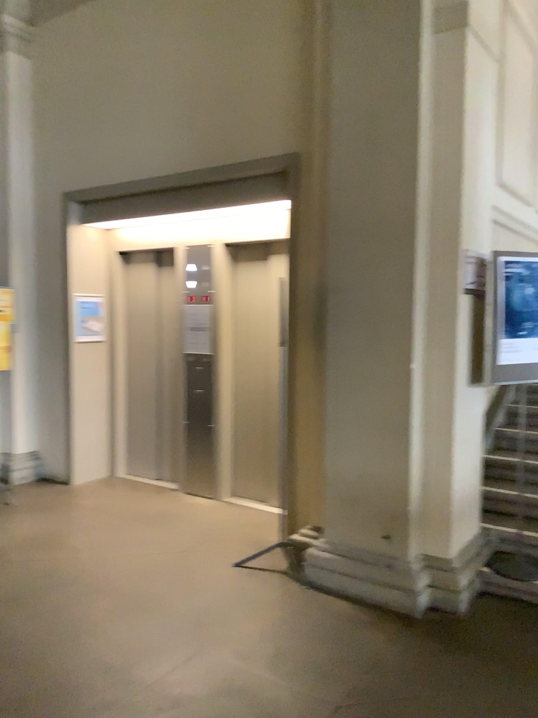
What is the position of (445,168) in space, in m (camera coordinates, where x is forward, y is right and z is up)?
(3.22, 0.96, 0.99)

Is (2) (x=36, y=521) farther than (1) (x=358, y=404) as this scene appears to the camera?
Yes

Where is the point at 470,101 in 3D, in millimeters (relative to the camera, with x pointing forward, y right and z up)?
(3344, 1141, 1405)

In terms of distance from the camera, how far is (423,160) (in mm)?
3166

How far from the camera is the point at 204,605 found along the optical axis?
3.21 m

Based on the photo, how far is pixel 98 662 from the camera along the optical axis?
106 inches

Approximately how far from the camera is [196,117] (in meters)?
4.52

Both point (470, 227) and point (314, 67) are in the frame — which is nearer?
point (470, 227)

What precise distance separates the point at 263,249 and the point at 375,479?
2324mm

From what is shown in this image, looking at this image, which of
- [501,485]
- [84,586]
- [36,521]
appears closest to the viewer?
[84,586]

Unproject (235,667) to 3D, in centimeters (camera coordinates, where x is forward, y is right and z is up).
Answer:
(267, -15, -142)

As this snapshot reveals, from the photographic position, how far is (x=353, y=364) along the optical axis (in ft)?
11.1

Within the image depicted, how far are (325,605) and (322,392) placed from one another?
3.87 feet

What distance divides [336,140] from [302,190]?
554 mm

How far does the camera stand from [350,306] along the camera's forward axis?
3.38 meters

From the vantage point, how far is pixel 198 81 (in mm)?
4496

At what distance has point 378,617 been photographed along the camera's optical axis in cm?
310

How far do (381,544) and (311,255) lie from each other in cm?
177

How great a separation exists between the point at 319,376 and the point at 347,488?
683mm

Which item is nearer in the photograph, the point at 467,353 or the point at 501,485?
the point at 467,353

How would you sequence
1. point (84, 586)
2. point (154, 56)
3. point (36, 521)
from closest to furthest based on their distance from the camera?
point (84, 586), point (36, 521), point (154, 56)

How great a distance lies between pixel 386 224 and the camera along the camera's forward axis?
3.24 metres

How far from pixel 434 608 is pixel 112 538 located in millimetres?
2207
